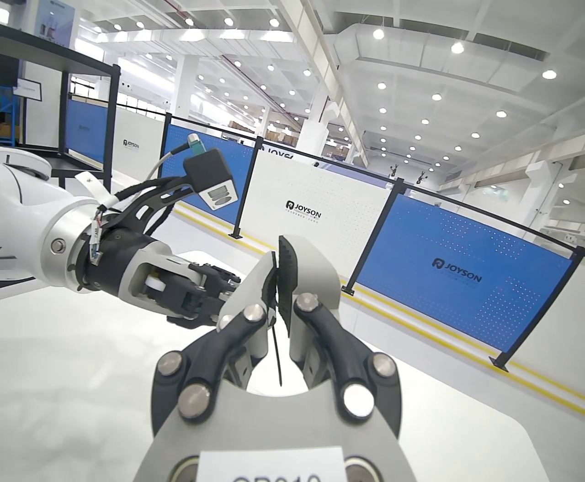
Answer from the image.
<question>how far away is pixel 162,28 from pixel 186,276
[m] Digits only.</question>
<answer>6.55</answer>
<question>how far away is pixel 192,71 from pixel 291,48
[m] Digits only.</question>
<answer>2.60</answer>
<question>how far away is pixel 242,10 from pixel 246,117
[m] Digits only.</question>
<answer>2.69</answer>
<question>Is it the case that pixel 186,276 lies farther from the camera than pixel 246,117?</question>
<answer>no</answer>
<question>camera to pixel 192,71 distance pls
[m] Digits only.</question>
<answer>4.92</answer>
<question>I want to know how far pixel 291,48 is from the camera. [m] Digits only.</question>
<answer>3.75</answer>
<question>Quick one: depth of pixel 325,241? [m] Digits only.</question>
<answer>2.04</answer>
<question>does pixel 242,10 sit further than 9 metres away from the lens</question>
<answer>no</answer>
